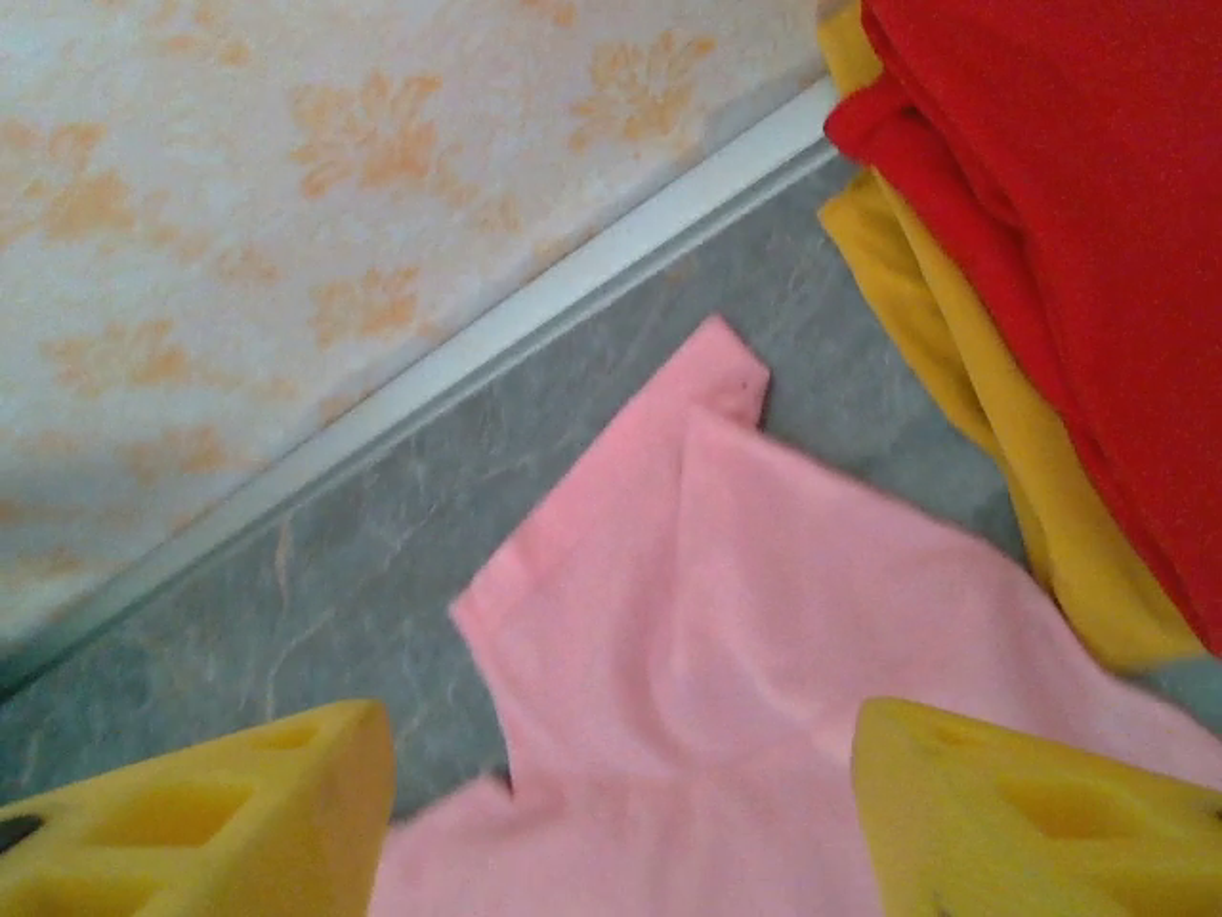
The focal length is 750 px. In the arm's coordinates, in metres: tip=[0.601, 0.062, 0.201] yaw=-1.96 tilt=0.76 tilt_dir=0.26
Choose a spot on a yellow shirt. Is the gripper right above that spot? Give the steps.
Yellow shirt: at (927, 304)
Where the gripper would land: (884, 617)
Offset right in the picture ≈ 0.020 m
Offset up in the picture ≈ 0.099 m
Picture right, in the arm's axes = (cos(yaw), sin(yaw)) = (cos(-1.96), sin(-1.96)) = (-0.379, -0.925)
Picture up, in the arm's axes = (-sin(yaw), cos(yaw)) = (0.925, -0.379)
Move = offset right · picture right + offset up · picture up = 0.020 · (-0.379, -0.925) + 0.099 · (0.925, -0.379) = (0.084, -0.056) m
Goal = tip + move = (0.601, 0.062) + (0.084, -0.056) = (0.685, 0.006) m
Length of the move = √(0.084² + (-0.056)²) = 0.101 m
Lined up (within 0.02 m)? 0.101 ≥ 0.02, so no
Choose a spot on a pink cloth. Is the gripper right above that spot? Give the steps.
Pink cloth: at (684, 625)
Where the gripper would land: (884, 617)
Offset right in the picture ≈ -0.071 m
Offset up in the picture ≈ -0.005 m
Picture right, in the arm's axes = (cos(yaw), sin(yaw)) = (cos(-1.96), sin(-1.96)) = (-0.379, -0.925)
Picture up, in the arm's axes = (-sin(yaw), cos(yaw)) = (0.925, -0.379)
Move = offset right · picture right + offset up · picture up = -0.071 · (-0.379, -0.925) + (-0.005) · (0.925, -0.379) = (0.022, 0.068) m
Goal = tip + move = (0.601, 0.062) + (0.022, 0.068) = (0.623, 0.130) m
Length of the move = √(0.022² + 0.068²) = 0.071 m
Lined up (within 0.02 m)? 0.071 ≥ 0.02, so no
